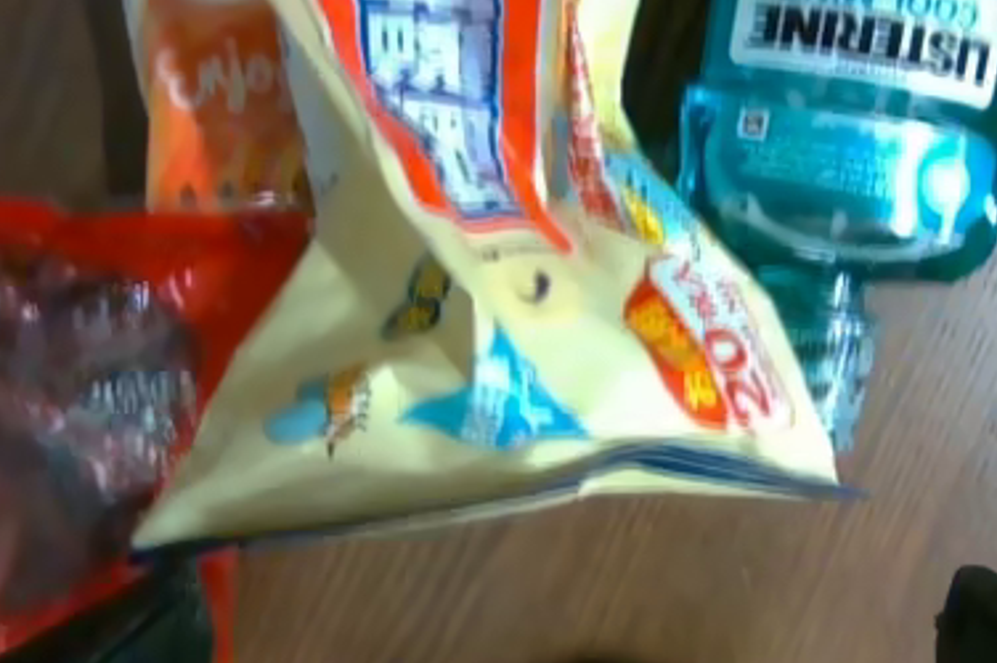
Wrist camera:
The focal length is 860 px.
Knock the orange packet at (208, 59) into the teal Listerine bottle at (871, 59): which way does the teal Listerine bottle at (871, 59) go on camera, right or left? Answer: right
Does the teal Listerine bottle at (871, 59) sit sideways between the orange packet at (208, 59) and the image's right edge? Answer: yes
